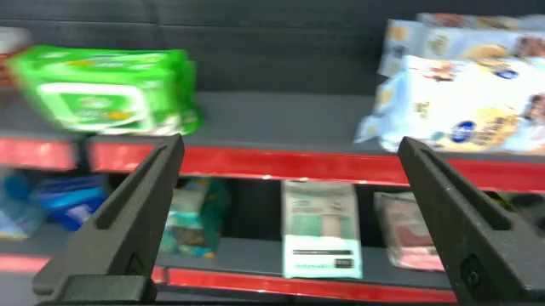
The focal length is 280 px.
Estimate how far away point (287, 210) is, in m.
0.656
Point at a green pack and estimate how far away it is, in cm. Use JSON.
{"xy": [111, 81], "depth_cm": 32.5}
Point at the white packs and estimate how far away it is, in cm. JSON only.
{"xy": [464, 93], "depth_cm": 28.9}
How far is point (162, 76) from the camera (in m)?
0.323
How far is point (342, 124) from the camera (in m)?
0.405
